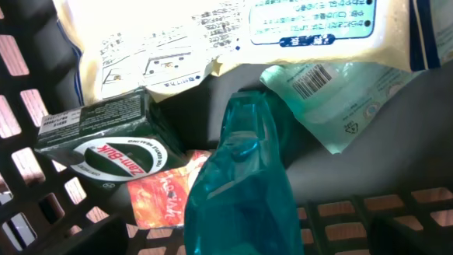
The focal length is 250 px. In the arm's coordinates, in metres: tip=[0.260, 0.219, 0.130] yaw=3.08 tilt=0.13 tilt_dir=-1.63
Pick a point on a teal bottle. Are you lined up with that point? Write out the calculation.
Teal bottle: pixel (242, 228)
Where the gripper would land: (244, 139)
Offset right in the image ≈ 0.000 m
Offset up in the image ≈ 0.016 m, after correcting for the viewing angle (in raw pixels, the point is below the landing spot)
Image right, in the arm's axes = (cos(yaw), sin(yaw)) = (cos(3.08), sin(3.08)) = (-0.998, 0.062)
Image up, in the arm's axes = (-sin(yaw), cos(yaw)) = (-0.062, -0.998)
Move = offset right · image right + offset up · image up = 0.000 · (-0.998, 0.062) + 0.016 · (-0.062, -0.998) = (-0.001, -0.016) m
Goal = tip + move = (0.260, 0.219) + (-0.001, -0.016) = (0.259, 0.203) m
Length of the move = √((-0.001)² + (-0.016)²) = 0.016 m
Lined up (within 0.02 m)? 0.016 < 0.02, so yes
